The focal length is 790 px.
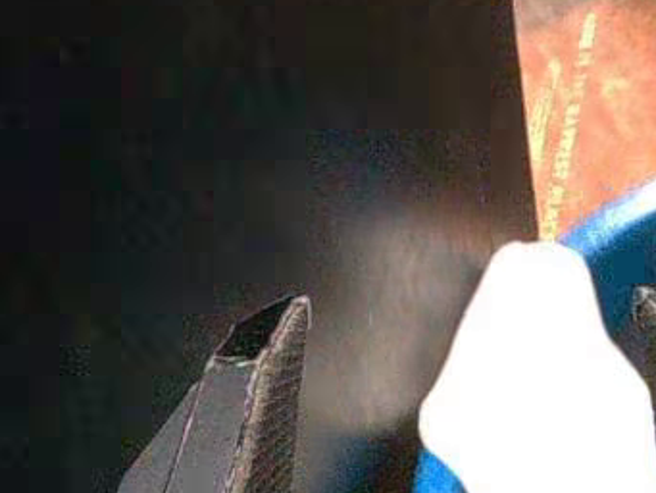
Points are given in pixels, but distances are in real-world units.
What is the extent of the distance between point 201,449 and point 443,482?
20.8 centimetres

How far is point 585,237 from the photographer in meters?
0.315

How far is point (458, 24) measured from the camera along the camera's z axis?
0.318 metres

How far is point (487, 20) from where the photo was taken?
355 mm

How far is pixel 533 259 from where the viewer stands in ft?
1.019

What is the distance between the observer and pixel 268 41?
0.183 metres

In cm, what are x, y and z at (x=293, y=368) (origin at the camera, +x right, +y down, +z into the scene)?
(-0.4, 1.6, 10.5)

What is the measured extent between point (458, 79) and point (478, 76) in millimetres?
30

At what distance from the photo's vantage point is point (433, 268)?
1.036 ft

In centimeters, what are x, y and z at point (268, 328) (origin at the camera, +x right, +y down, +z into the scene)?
(-0.8, 1.0, 10.3)

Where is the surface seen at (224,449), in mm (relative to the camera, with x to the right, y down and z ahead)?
(-10, 20, 79)

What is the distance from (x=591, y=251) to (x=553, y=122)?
64.9 cm

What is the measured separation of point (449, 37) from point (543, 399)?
0.145 m

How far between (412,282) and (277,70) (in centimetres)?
12.8

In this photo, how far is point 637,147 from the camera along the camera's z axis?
875mm

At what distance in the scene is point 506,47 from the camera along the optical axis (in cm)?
39.0

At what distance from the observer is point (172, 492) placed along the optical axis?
2.97 inches
